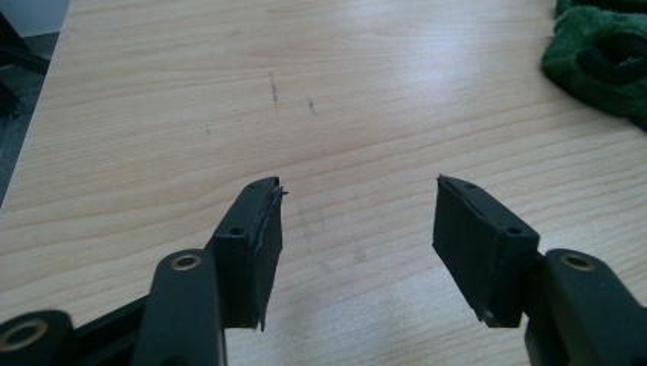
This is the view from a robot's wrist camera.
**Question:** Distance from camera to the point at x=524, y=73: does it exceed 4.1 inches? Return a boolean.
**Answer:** true

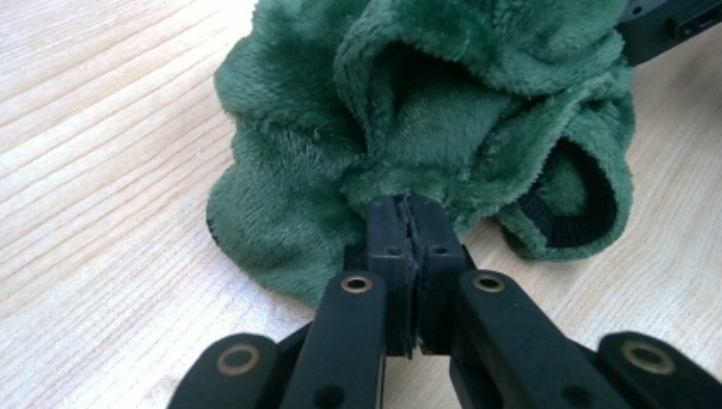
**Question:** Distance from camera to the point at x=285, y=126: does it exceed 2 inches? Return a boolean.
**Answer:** true

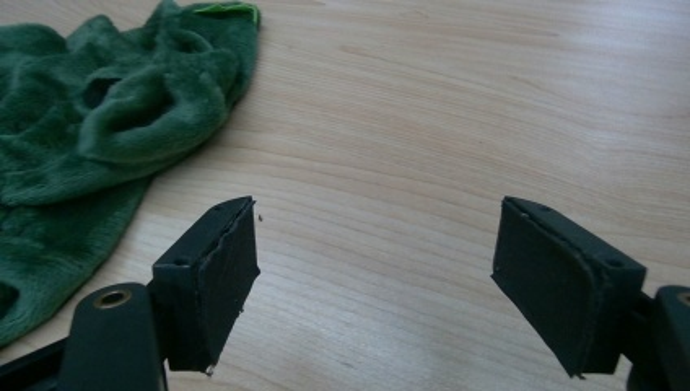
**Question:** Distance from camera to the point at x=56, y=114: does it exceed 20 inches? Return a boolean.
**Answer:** false

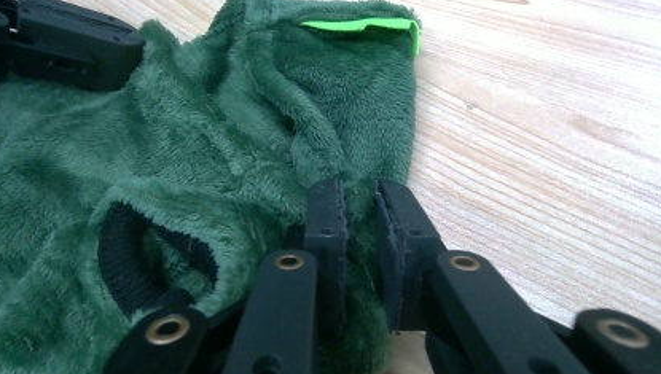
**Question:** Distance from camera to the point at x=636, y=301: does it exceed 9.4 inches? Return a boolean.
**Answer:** false

